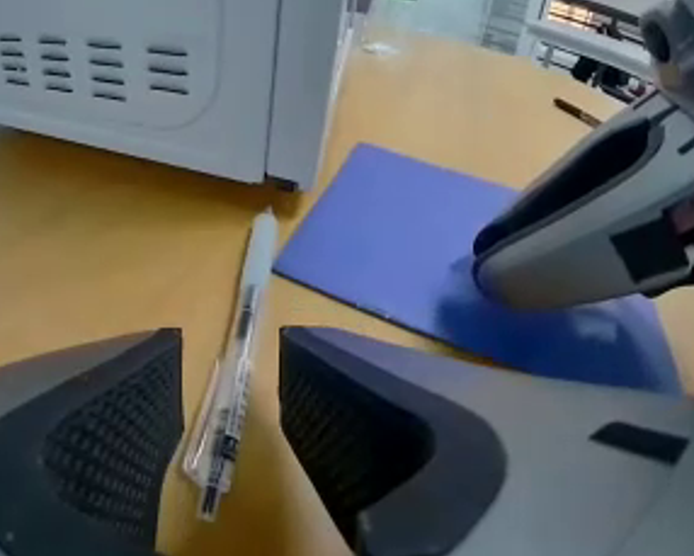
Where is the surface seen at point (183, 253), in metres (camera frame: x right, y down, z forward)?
(-0.076, -0.009, 0.164)

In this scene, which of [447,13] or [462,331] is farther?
[447,13]

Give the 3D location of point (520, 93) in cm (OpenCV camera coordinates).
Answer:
(26.4, -24.1, 48.9)

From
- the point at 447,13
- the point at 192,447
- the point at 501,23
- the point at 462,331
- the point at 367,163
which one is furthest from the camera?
the point at 501,23

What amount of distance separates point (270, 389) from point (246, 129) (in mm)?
116

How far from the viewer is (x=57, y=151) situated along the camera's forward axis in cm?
18.7

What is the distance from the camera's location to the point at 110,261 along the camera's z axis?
0.149 metres

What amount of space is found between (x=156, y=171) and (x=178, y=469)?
0.170 m

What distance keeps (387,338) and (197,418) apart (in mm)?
79

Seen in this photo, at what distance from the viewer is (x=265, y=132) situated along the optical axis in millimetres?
162

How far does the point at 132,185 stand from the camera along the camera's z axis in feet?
0.609

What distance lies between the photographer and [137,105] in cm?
15.4

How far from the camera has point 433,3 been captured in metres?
1.413

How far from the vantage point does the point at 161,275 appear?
15.3cm

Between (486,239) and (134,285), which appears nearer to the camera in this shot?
(134,285)

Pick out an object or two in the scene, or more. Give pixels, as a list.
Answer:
- clear pen (234, 348)

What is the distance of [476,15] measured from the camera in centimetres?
186.6

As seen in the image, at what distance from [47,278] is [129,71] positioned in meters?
0.112
